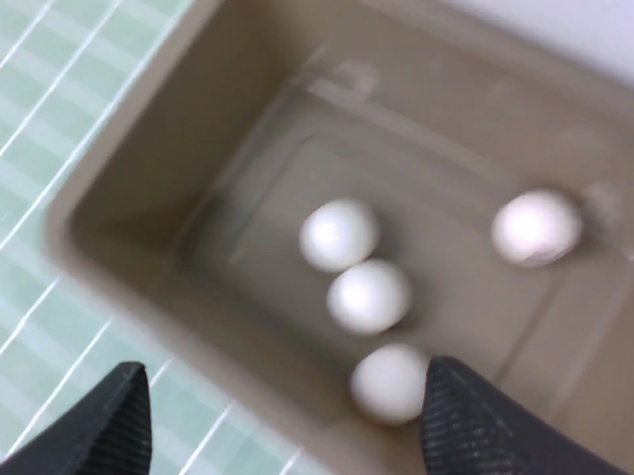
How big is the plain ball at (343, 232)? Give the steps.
Real size ~ 4.7 cm
Edges: (302, 253), (375, 216)
Size in the image = sqrt((375 - 302)**2 + (253 - 216)**2) = 82 px
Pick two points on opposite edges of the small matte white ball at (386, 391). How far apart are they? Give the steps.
Real size ~ 4.2 cm
Edges: (382, 422), (394, 344)
Size in the image = sqrt((394 - 382)**2 + (422 - 344)**2) = 79 px
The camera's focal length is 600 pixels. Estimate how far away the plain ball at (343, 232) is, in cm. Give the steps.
Depth = focal length * real size / size in the image = 600 * 4.7 / 82 = 34.4 cm
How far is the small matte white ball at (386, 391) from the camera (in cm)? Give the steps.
Depth = focal length * real size / size in the image = 600 * 4.2 / 79 = 31.9 cm
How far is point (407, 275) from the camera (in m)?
0.359
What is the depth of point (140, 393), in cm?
11.0
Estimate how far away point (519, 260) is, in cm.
33.6
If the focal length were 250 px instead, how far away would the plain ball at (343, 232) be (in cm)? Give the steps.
Depth = focal length * real size / size in the image = 250 * 4.7 / 82 = 14.3 cm
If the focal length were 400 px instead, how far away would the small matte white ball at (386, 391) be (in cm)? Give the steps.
Depth = focal length * real size / size in the image = 400 * 4.2 / 79 = 21.3 cm
